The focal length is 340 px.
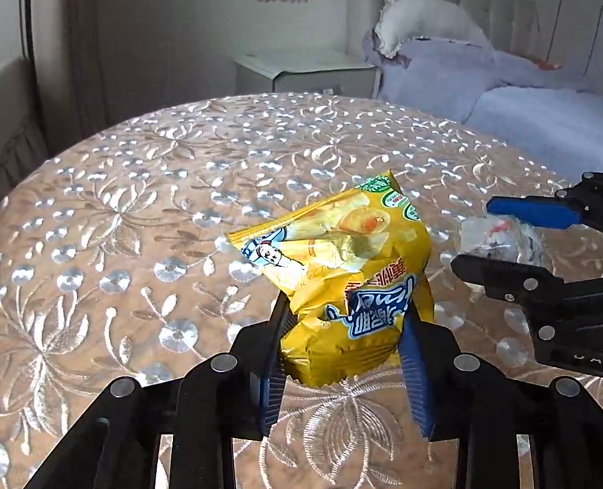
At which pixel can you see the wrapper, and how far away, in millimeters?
(502, 237), 152 millimeters

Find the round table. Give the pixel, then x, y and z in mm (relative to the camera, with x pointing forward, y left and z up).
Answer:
[118, 208], at (293, 175, 31)

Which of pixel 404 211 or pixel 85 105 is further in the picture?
pixel 85 105

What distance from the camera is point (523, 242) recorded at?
15.4 cm

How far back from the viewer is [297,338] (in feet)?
0.306

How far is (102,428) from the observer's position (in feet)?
0.197

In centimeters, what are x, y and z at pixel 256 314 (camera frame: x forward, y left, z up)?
(21.6, 2.9, -4.5)

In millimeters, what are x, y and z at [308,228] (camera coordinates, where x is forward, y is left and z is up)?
(111, -2, 5)

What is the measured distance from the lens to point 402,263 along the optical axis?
0.332 feet

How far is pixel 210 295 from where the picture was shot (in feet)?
0.743

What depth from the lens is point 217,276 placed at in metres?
0.239

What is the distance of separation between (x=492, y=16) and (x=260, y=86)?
1678 mm

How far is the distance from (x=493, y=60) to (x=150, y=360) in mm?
1663

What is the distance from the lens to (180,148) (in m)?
0.384

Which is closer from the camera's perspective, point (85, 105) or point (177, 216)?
point (177, 216)

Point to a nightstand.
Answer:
(307, 70)

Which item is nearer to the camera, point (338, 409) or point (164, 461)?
point (164, 461)

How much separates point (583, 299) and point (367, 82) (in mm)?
1310

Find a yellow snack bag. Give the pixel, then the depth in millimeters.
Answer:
(341, 274), 99 millimeters

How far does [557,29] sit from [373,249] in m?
3.769

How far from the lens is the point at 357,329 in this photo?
9.7 cm
